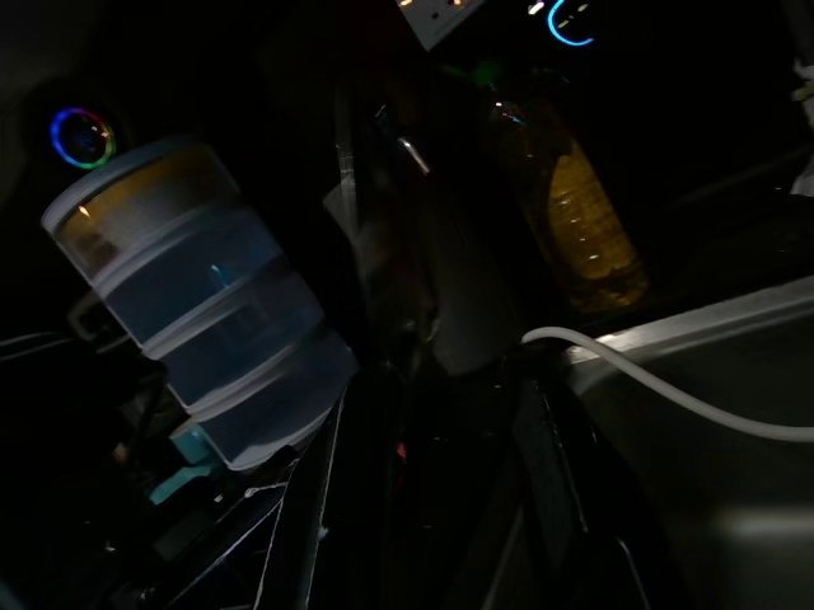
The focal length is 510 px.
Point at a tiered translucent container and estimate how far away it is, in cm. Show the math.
Pixel: (157, 229)
Endpoints: (143, 347), (277, 243)
Span in the image = sqrt((277 - 143)**2 + (347 - 243)**2) = 170 px
Physical span ~ 20.1 cm
Depth = focal length * physical span / span in the image = 510 * 20.1 / 170 = 60.3 cm
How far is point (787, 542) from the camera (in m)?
0.39
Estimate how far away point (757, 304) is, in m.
0.38
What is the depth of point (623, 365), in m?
0.42
